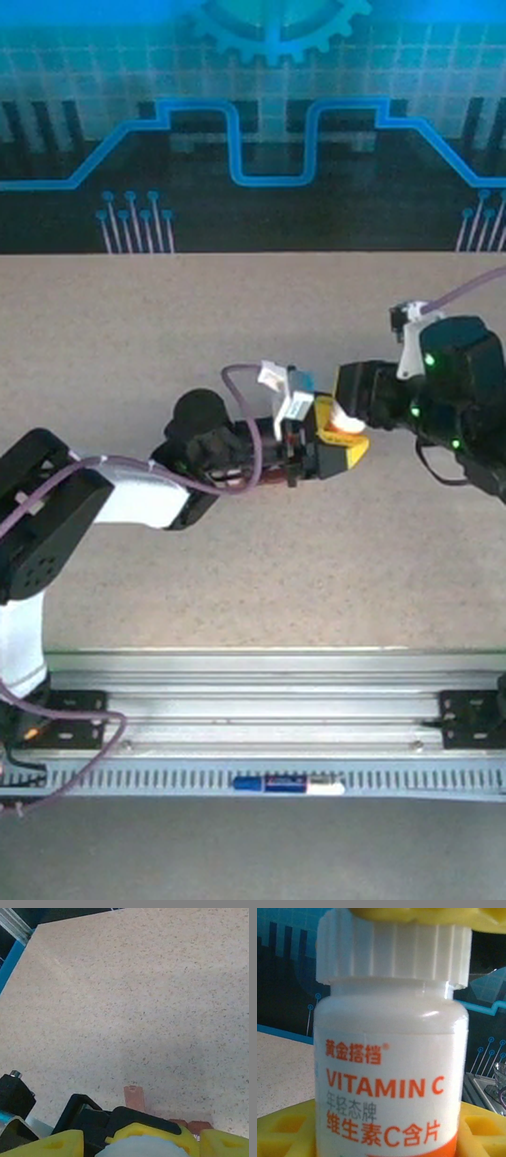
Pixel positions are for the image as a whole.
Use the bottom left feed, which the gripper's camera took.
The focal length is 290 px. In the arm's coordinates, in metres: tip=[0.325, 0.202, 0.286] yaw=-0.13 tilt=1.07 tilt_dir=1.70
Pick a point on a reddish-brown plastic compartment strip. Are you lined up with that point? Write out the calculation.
Reddish-brown plastic compartment strip: at (135, 1096)
Going straight down, the gripper lands at: (143, 1144)
Gap right in the image ≈ -0.120 m
Gap up in the image ≈ 0.112 m
Image right, in the arm's axes = (cos(yaw), sin(yaw)) = (cos(-0.13), sin(-0.13)) = (0.992, -0.130)
Image up, in the arm's axes = (-sin(yaw), cos(yaw)) = (0.130, 0.992)
Move = gap right × image right + gap up × image up = -0.120 × (0.992, -0.130) + 0.112 × (0.130, 0.992) = (-0.104, 0.127) m
Goal = tip + move = (0.325, 0.202) + (-0.104, 0.127) = (0.221, 0.329) m
Length of the move = √((-0.104)² + 0.127²) = 0.164 m
Lined up (within 0.02 m)? 0.164 ≥ 0.02, so no
